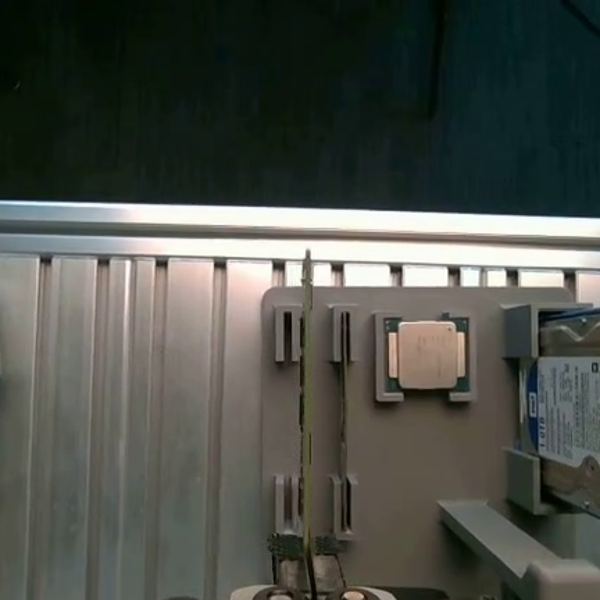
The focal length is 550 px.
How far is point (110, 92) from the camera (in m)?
1.244
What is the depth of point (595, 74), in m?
1.287
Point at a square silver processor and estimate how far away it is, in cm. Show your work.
Pixel: (427, 343)
Endpoints: (429, 321), (429, 389)
Span in pixels = 389 - 321 = 68 px
Actual span ~ 4.3 cm
Distance = focal length * actual span / span in pixels = 550 * 4.3 / 68 = 34.8 cm
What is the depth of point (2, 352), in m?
0.369
